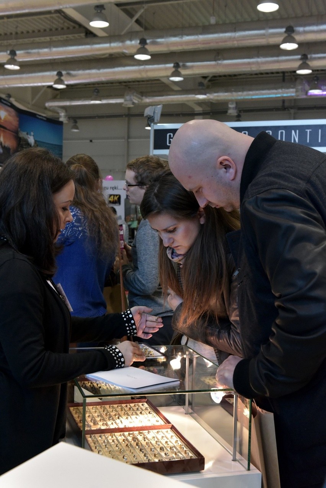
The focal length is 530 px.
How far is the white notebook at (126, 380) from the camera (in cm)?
139.3
